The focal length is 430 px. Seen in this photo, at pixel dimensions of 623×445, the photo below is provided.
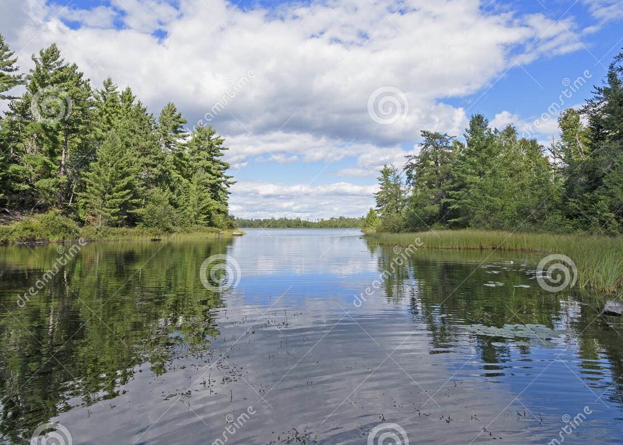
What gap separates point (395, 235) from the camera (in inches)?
2493

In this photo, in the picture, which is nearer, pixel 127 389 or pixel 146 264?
pixel 127 389

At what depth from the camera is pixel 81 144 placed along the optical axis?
2438 inches

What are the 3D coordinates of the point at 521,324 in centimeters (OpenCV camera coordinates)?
(606, 291, 1253)

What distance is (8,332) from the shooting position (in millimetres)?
10884

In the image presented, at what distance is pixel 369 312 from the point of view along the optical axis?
14.6 meters

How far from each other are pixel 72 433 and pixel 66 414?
67 centimetres

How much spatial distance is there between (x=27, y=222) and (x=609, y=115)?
196ft

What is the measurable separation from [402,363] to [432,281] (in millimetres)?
12526

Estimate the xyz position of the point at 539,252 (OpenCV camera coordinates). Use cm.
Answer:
(1646, 212, 3114)

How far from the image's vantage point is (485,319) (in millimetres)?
13183

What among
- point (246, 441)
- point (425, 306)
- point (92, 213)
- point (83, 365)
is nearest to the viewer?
point (246, 441)

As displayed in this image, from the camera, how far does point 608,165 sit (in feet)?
115

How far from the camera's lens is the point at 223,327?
1226cm

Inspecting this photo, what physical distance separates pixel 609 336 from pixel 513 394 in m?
5.59

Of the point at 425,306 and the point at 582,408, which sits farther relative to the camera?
the point at 425,306

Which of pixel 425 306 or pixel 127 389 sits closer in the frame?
pixel 127 389

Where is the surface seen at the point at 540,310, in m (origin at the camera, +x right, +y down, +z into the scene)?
(7.56, 2.87, 14.33)

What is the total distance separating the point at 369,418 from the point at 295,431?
1193 millimetres

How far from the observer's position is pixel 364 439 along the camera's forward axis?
5910 millimetres

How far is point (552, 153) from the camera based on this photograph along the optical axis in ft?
229

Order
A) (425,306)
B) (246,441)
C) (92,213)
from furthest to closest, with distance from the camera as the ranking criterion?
(92,213) > (425,306) > (246,441)

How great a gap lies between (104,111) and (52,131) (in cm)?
1975
